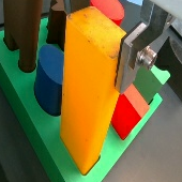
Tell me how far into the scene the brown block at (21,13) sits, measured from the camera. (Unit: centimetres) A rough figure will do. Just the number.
20

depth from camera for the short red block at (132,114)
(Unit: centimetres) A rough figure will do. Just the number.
24

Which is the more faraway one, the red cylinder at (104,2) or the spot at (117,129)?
spot at (117,129)

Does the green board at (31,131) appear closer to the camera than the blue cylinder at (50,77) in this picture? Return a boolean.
false

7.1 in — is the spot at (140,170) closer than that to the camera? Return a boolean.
false

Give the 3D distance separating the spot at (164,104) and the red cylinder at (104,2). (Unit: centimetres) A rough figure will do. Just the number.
27

